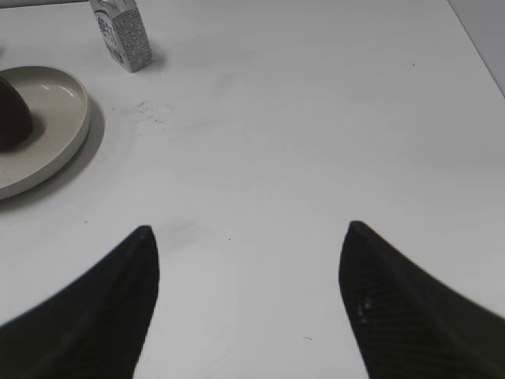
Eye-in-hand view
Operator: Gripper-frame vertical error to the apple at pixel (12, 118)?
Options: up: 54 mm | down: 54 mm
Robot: down: 54 mm
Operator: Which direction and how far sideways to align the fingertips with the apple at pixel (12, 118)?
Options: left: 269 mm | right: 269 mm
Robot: left: 269 mm
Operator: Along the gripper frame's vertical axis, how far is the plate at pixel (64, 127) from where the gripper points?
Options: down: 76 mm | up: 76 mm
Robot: down: 76 mm
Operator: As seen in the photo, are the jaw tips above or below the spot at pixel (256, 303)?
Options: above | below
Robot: above
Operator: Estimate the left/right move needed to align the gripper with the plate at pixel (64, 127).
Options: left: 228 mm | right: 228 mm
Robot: left: 228 mm
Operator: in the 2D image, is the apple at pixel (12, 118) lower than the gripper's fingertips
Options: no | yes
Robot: no
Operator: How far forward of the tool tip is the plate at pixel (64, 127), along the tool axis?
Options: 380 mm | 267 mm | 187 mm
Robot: 380 mm
